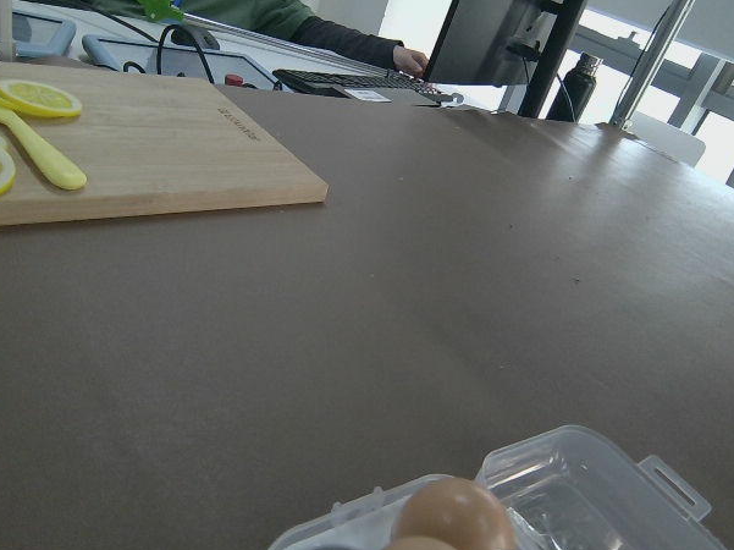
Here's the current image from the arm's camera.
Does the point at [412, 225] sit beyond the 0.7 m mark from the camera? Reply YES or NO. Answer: NO
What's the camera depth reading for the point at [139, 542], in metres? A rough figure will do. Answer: That's 0.21 m.
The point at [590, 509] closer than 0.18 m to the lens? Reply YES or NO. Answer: NO
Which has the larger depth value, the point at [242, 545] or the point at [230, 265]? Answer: the point at [230, 265]
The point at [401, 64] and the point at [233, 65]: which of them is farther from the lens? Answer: The point at [401, 64] is more distant.
